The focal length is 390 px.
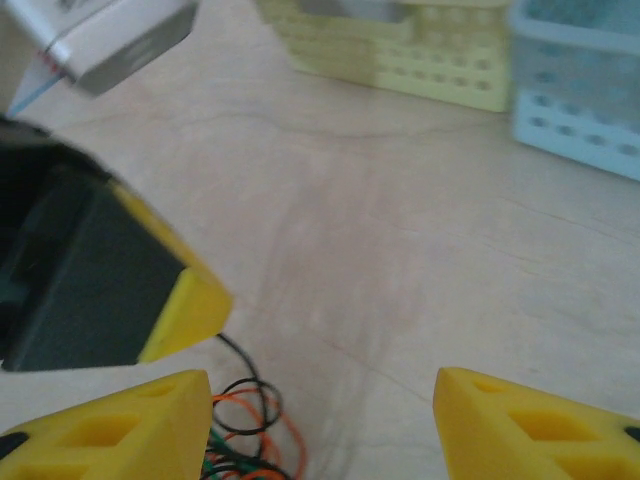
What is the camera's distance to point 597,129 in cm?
19.1

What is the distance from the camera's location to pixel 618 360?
16.9cm

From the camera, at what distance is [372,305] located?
21.7 centimetres

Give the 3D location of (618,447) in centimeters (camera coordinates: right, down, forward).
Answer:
(4.5, 3.1, 5.8)

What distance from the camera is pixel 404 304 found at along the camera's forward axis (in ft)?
0.69

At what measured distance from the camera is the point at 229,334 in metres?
0.24

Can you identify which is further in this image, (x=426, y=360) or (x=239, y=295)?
(x=239, y=295)

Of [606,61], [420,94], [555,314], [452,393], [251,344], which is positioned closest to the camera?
[452,393]

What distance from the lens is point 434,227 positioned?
9.01 inches

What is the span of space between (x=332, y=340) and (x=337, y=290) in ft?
0.10

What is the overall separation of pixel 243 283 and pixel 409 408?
124 mm

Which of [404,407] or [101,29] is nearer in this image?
[101,29]

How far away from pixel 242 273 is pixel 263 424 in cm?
9.4

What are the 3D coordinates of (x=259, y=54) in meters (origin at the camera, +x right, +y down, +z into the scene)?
(-0.055, -0.183, 0.384)

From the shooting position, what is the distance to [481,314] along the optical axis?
196 millimetres

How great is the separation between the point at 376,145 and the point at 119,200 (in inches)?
7.79

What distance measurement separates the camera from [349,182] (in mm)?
266

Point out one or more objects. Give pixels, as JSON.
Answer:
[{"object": "cables", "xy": [245, 414]}]
